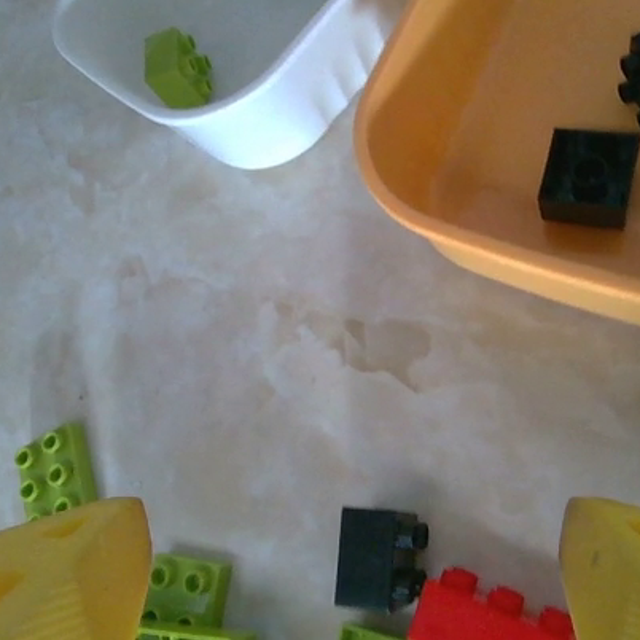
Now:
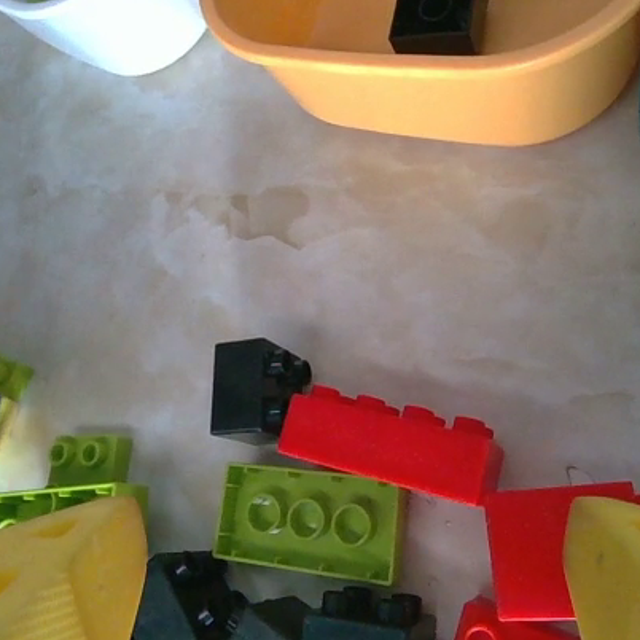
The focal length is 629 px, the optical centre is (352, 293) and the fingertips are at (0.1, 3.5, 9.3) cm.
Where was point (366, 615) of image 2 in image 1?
out of view
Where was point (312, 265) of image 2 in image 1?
[432, 412]
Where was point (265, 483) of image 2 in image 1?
out of view
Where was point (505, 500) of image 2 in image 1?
out of view
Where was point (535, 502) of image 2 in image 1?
out of view
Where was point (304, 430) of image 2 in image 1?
[437, 626]
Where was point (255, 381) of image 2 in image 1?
[385, 556]
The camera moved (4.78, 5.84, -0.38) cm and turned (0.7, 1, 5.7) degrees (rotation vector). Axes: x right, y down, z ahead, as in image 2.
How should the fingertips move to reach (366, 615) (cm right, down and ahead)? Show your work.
Match in image 1: out of view, so can't triangulate
Estimated depth ≈ 17.6 cm
Right of the camera = (x - centre x) * depth / focal length = (366 - 352) * 17.6 / 629 = 0.4 cm
Down from the camera = (y - centre y) * depth / focal length = (615 - 293) * 17.6 / 629 = 9.0 cm
Offset = (right, down, depth) - fingertips = (0.4, 9.0, 17.6) - (0.1, 3.5, 9.3) = (0.3, 5.5, 8.3) cm
Between the fingers? no
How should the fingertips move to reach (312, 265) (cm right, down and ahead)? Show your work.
Match in image 1: (432, 412)
Lens distortion: small
Without the rotation = (432, 412) rotated by (-0.7, -1, -5.7) degrees = (433, 412)
Shift in y = 412 - 265 = 147 px
Pixels from centre = 412 - 293 = 119 px
Depth = (focal length * move down - pixels from centre * move ahead) / shift = (629 * 5.84 - 119 * (-0.38)) / 147 = (3673.36 - (-45.22)) / 147 = 3718.58 / 147 = 25.3 cm
Right of the camera = (x - centre x) * depth / focal length = (312 - 352) * 25.3 / 629 = -1.6 cm
Down from the camera = (y - centre y) * depth / focal length = (265 - 293) * 25.3 / 629 = -1.1 cm
Offset = (right, down, depth) - fingertips = (-1.6, -1.1, 25.3) - (0.1, 3.5, 9.3) = (-1.7, -4.6, 16.0) cm
Between the fingers? no
